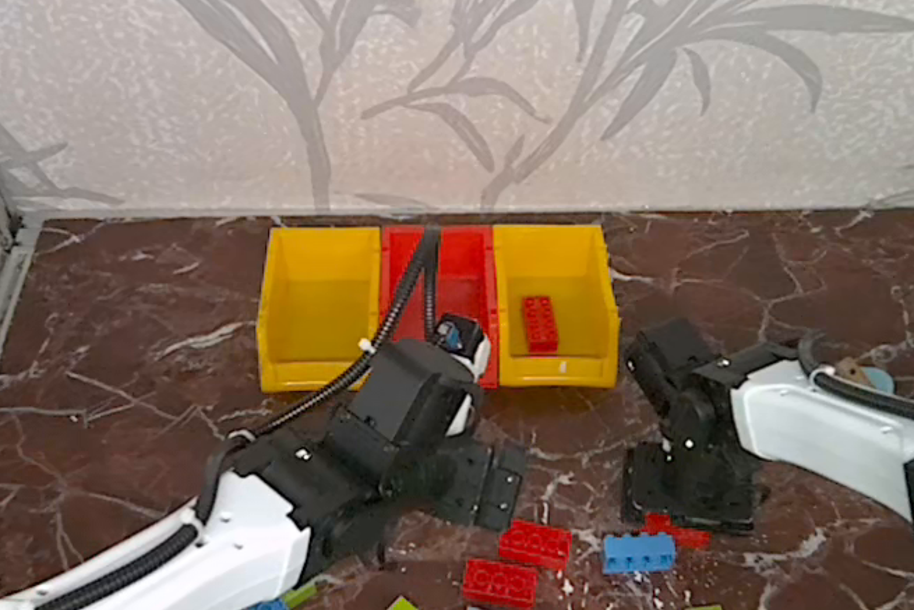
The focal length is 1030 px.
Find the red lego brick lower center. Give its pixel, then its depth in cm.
(510, 585), 91.8 cm
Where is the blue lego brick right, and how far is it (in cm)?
(643, 552), 93.5 cm
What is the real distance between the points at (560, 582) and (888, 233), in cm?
61.0
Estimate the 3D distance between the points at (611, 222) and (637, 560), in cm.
44.8
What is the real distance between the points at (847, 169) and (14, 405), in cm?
98.1
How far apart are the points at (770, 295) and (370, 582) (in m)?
0.552
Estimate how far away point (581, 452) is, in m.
1.029
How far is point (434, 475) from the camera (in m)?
0.713
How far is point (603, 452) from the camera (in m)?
1.028
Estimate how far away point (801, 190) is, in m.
1.262
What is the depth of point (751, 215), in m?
1.230
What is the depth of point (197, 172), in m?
1.225
